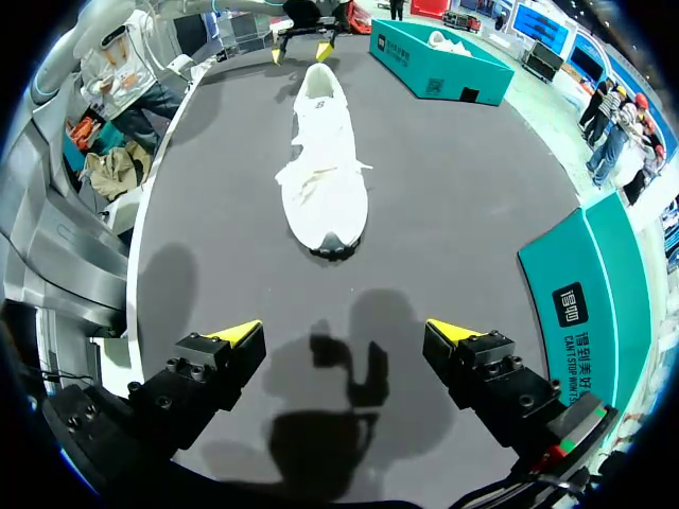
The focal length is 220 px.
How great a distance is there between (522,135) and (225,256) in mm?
721

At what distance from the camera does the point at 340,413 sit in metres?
0.200

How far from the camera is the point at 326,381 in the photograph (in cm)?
21.6

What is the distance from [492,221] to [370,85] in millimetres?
420

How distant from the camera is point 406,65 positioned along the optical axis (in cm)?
40.9

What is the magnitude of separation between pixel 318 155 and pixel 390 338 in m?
0.222

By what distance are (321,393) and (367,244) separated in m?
0.190

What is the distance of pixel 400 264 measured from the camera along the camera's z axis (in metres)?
0.271

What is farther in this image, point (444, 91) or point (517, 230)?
point (444, 91)

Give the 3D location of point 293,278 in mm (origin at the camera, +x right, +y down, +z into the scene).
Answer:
(-61, 41, 264)

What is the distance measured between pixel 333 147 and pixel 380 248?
0.134 m

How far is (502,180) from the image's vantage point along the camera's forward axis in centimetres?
33.1

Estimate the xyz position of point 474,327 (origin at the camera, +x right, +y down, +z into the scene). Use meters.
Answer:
(0.165, 0.105, 0.236)

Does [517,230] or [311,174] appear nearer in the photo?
[311,174]

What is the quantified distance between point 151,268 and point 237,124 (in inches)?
13.19

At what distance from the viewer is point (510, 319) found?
0.771 ft

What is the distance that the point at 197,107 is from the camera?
0.453 metres

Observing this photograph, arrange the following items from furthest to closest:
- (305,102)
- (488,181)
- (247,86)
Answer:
(247,86)
(488,181)
(305,102)

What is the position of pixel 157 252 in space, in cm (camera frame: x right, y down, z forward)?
(-30.9, 1.5, 27.7)

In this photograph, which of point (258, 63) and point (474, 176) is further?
point (258, 63)

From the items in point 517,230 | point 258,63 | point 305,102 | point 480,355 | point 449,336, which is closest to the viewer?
point 480,355

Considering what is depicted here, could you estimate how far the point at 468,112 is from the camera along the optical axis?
1.374 feet

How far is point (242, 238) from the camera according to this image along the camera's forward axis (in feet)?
0.938
